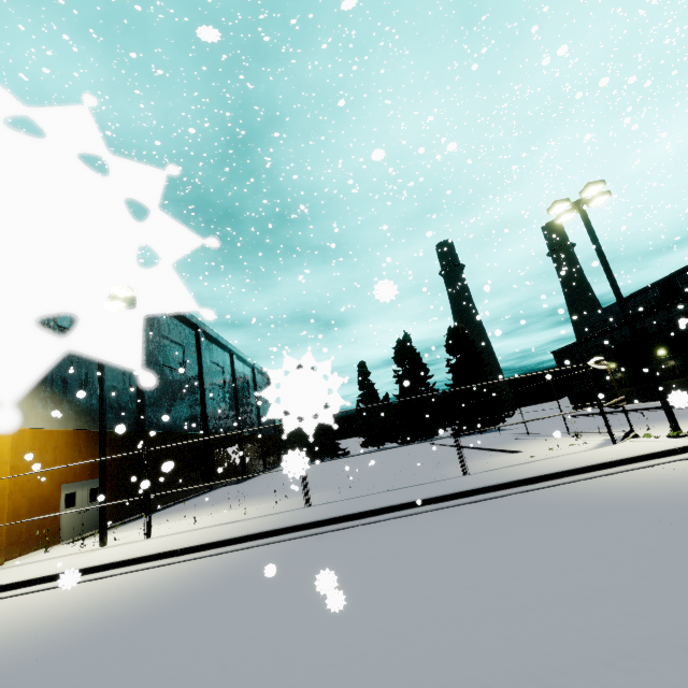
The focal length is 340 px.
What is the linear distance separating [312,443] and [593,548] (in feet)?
148

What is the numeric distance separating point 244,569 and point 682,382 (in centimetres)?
3708

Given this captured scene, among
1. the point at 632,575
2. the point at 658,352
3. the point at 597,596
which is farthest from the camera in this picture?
the point at 658,352

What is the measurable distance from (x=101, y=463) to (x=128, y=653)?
9.98 meters

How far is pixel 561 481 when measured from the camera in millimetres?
9344

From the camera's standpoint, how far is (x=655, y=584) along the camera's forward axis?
13.1ft

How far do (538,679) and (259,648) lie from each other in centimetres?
314

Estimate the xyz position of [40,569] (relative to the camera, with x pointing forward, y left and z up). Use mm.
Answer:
(10367, 9152, -6787)

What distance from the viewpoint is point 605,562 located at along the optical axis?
4703 millimetres

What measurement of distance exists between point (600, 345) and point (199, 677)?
145 feet

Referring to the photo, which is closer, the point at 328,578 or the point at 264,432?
the point at 328,578

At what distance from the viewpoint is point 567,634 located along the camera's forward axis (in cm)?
342

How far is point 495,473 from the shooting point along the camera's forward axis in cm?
1125

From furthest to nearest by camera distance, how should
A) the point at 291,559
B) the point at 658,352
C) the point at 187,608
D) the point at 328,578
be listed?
the point at 658,352
the point at 291,559
the point at 187,608
the point at 328,578

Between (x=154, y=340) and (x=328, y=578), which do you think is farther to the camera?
(x=154, y=340)

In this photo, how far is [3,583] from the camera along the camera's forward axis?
936 cm

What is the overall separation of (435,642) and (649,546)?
11.8 feet

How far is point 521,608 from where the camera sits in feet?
13.1

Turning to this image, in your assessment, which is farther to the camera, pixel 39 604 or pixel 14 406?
pixel 14 406

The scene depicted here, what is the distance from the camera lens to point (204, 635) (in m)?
4.86

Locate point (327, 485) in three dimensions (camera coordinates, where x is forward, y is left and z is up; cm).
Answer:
(1802, 87, -740)

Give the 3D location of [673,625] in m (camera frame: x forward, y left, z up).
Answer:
(3.27, -3.13, -2.67)

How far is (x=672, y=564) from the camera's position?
432 centimetres
